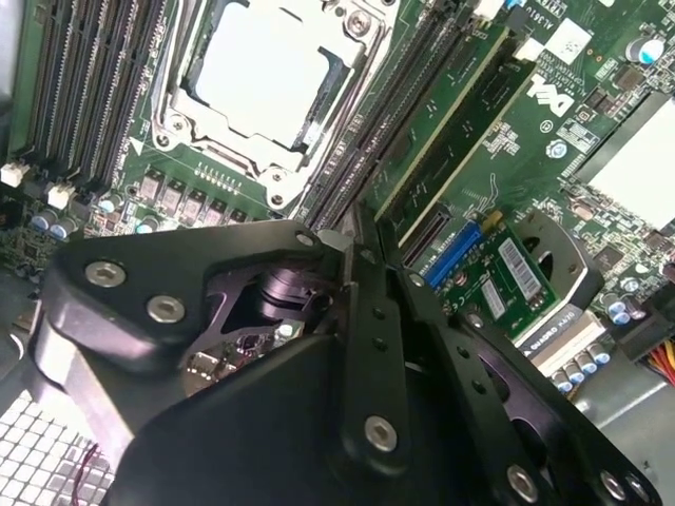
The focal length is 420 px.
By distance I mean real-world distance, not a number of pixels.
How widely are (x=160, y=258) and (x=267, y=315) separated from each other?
0.115 feet

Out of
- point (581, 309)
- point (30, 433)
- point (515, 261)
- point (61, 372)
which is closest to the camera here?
point (61, 372)

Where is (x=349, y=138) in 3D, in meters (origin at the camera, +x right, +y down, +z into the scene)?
(0.006, -0.047, 0.178)

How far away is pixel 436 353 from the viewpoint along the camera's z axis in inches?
3.78

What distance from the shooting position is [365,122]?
174 millimetres

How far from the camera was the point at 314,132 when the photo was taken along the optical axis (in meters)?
0.174

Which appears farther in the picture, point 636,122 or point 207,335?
point 636,122

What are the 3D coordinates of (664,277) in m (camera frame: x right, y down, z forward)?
(0.166, 0.014, 0.208)

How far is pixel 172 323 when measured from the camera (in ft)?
0.233

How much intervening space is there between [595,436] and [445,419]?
4.1 centimetres

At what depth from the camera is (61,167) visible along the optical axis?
0.186 meters

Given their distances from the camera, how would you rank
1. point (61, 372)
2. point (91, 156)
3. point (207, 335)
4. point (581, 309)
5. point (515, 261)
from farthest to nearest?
1. point (91, 156)
2. point (515, 261)
3. point (581, 309)
4. point (207, 335)
5. point (61, 372)

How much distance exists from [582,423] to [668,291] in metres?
0.155

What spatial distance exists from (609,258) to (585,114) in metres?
0.076

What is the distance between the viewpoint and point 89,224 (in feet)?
0.685

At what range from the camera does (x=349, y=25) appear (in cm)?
15.2

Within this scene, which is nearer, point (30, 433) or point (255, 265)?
point (255, 265)

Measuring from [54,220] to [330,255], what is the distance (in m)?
0.157

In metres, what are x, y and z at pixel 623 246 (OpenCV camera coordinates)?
(0.139, -0.002, 0.200)

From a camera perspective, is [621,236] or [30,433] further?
[30,433]

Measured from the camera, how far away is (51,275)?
2.74 inches

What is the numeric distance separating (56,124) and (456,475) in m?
0.201

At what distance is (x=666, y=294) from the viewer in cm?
20.6
